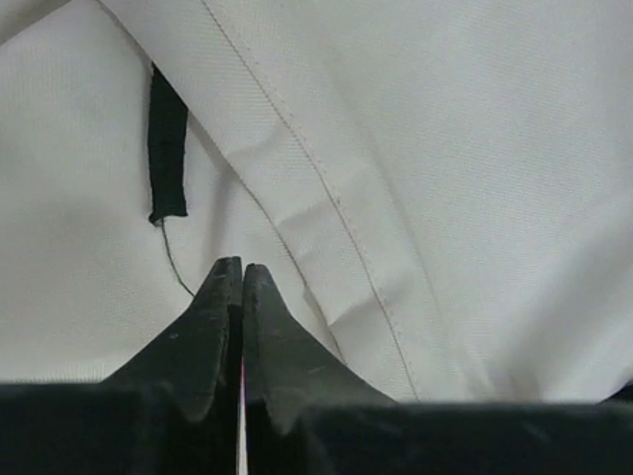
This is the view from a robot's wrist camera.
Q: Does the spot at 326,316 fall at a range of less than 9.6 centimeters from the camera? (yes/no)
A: No.
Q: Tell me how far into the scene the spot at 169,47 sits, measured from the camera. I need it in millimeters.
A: 150 millimeters.
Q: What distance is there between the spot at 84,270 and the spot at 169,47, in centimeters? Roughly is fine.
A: 7 centimeters.
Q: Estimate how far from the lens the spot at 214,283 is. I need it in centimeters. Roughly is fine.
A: 12 centimeters.
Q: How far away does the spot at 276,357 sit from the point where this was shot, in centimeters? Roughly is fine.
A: 9 centimeters.
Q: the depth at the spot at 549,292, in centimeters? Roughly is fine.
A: 26 centimeters.
